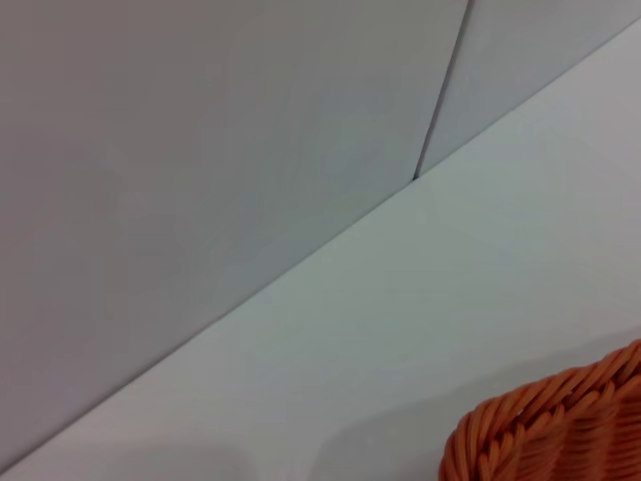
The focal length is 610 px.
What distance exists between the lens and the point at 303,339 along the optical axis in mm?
306

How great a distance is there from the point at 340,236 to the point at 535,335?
0.116 metres

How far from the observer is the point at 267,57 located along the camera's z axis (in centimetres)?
20.3

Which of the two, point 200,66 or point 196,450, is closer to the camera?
point 200,66

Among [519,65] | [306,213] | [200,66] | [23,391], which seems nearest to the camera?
[200,66]

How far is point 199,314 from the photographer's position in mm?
288

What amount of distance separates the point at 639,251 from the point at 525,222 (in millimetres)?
66

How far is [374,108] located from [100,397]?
178 millimetres

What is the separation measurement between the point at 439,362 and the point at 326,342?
0.057m

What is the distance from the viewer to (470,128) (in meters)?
0.389

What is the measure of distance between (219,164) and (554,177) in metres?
0.254

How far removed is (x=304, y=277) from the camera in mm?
330

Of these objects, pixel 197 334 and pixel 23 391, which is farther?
pixel 197 334

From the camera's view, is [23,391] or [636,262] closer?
[23,391]

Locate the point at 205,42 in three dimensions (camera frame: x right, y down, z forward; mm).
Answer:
(-32, -59, 180)

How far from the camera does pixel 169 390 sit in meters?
0.284

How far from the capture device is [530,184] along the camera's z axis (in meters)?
0.387

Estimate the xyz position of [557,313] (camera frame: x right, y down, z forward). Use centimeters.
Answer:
(12.9, 3.7, 32.7)

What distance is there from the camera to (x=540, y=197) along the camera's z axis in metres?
0.380

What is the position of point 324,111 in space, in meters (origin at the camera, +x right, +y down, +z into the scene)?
(0.004, -0.054, 0.249)

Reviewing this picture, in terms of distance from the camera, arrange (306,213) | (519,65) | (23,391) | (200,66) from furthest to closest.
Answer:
1. (519,65)
2. (306,213)
3. (23,391)
4. (200,66)

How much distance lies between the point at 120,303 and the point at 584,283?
0.248 m

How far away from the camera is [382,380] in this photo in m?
0.295
